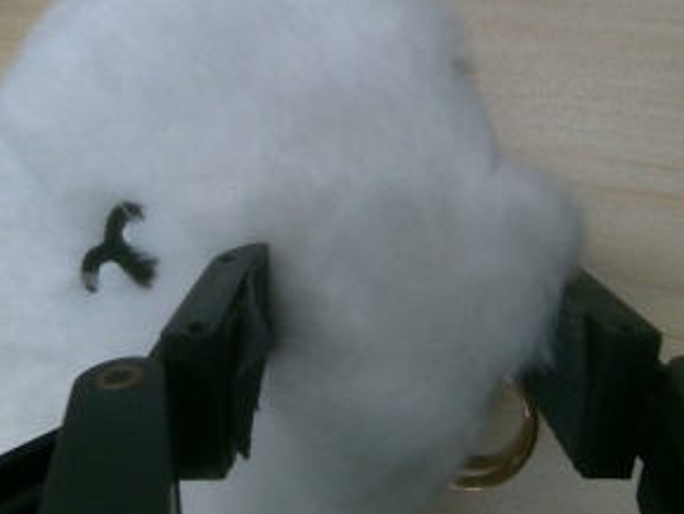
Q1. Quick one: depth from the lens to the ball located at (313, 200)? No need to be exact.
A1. Approximately 10 cm

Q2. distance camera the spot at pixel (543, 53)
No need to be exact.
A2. Approximately 11 cm

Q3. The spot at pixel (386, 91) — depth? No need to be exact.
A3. Approximately 10 cm

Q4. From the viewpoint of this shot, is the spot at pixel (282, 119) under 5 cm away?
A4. No

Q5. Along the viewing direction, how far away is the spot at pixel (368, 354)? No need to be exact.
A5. Approximately 10 cm

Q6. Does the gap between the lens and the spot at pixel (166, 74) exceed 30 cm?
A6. No

